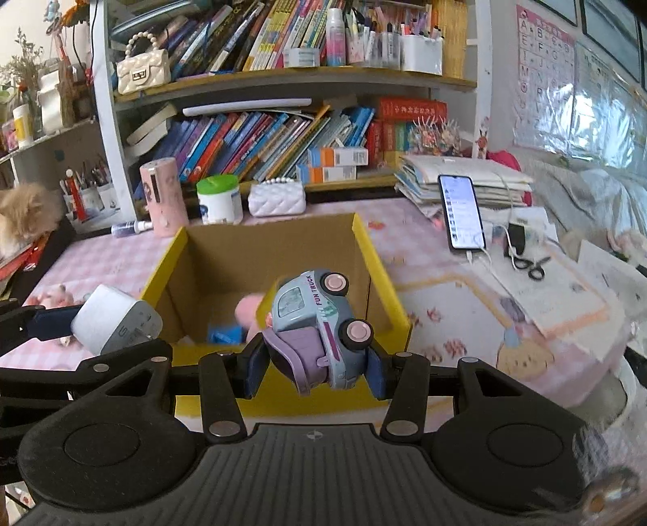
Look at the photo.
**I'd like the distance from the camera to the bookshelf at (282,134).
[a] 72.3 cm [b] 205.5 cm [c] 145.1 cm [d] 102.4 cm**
[a] 72.3 cm

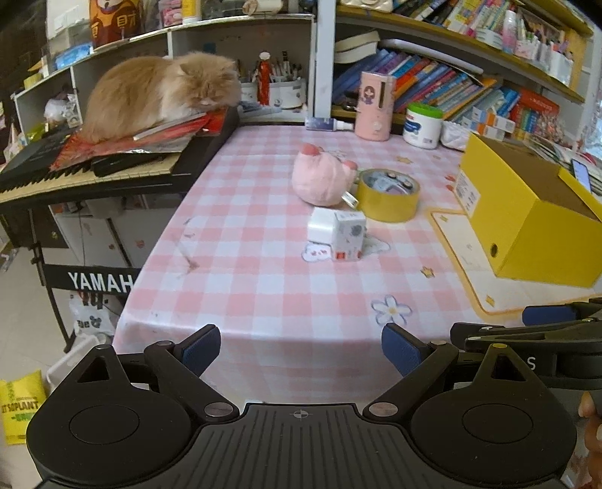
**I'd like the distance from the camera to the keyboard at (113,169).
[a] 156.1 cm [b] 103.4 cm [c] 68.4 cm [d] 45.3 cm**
[d] 45.3 cm

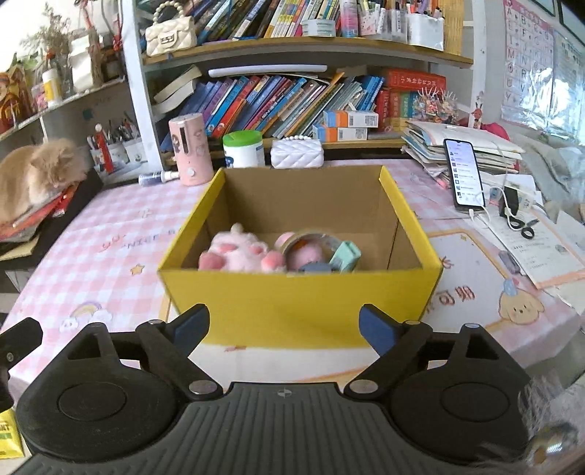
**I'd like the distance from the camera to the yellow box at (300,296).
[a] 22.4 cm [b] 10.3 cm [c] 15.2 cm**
[a] 22.4 cm

